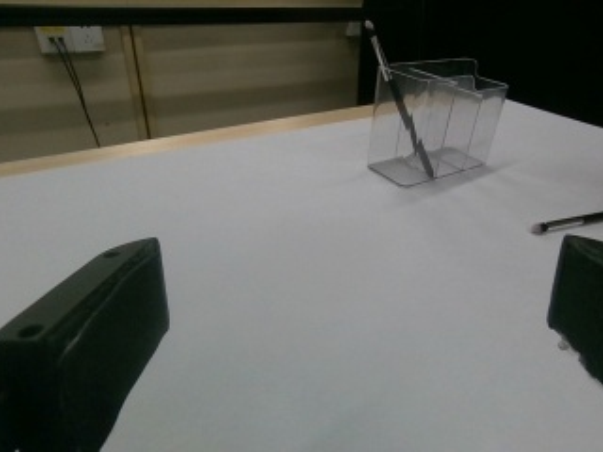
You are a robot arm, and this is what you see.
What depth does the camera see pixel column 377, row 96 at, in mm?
I'd estimate 374 millimetres.
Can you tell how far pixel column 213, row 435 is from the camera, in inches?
I'd estimate 7 inches.
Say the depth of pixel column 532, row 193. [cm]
Its depth is about 38 centimetres.
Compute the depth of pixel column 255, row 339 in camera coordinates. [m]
Its depth is about 0.22 metres.
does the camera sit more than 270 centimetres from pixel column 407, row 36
no
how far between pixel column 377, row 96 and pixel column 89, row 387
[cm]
About 36 centimetres, straight-line.
